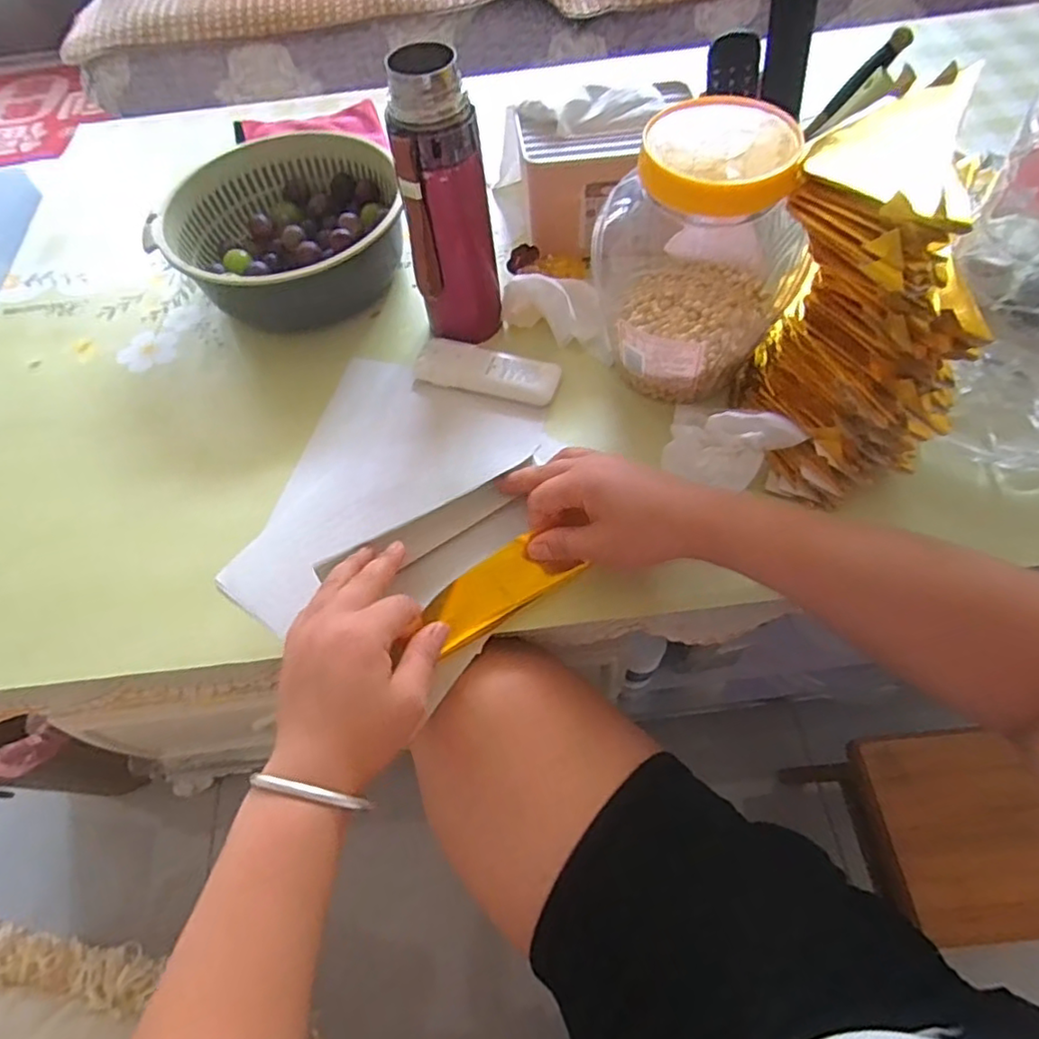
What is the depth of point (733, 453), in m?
0.451
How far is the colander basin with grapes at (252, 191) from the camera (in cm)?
61.7
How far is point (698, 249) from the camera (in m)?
0.394
